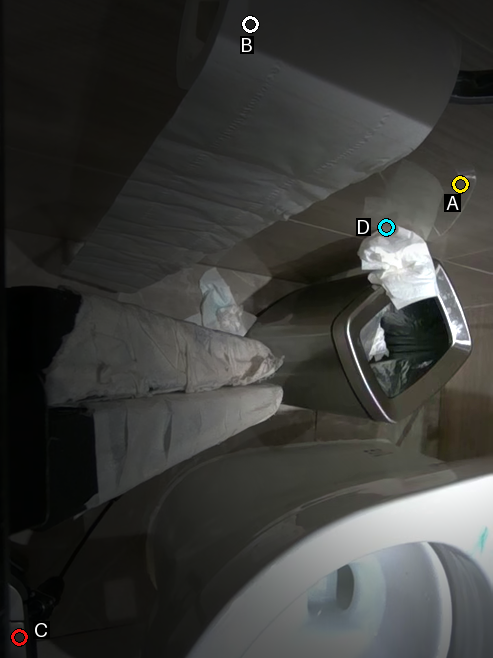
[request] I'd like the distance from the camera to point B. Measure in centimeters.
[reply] Seen from the camera, point B lies at a depth of 15.2 centimeters.
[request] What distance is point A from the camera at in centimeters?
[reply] Point A has a depth from the camera of 45.5 centimeters.
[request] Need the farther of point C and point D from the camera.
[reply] Comparing point D and point C, the more distant object is point D.
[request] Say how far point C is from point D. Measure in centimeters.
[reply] Measured point to point, point C and point D are 61.5 centimeters apart.
